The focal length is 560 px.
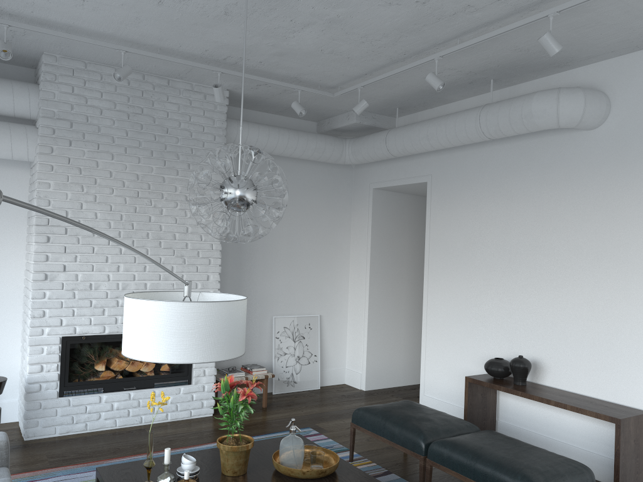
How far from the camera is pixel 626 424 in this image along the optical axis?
3.72 m

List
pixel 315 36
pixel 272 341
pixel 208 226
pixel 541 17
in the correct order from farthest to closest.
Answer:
pixel 272 341
pixel 315 36
pixel 541 17
pixel 208 226

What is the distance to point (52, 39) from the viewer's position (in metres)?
4.36

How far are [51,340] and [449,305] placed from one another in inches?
145

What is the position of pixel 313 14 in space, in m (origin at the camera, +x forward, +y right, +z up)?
(3.70, -0.06, 1.51)

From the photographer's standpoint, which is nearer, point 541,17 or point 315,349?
point 541,17

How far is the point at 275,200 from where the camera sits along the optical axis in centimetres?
648

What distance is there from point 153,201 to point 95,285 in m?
0.90

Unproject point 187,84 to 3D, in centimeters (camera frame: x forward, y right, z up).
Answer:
(529, -127, 149)

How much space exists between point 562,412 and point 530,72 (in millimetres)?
2811

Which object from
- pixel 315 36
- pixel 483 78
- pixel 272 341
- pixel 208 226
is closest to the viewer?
pixel 208 226

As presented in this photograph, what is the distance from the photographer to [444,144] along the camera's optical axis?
17.3 feet

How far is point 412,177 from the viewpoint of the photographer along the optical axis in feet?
20.2

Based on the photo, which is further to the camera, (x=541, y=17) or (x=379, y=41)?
(x=379, y=41)

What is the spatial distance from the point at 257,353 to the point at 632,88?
4473 mm

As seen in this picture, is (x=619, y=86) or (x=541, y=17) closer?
(x=541, y=17)

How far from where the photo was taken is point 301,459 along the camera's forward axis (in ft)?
10.3

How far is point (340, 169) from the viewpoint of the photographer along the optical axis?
6969 millimetres

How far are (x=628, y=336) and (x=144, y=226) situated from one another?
4077 mm

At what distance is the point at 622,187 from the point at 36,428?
503 cm

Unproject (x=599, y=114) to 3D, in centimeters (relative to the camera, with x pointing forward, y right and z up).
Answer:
(424, 212, 96)

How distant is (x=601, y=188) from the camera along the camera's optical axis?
14.1 ft

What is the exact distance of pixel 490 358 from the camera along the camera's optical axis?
16.8 ft
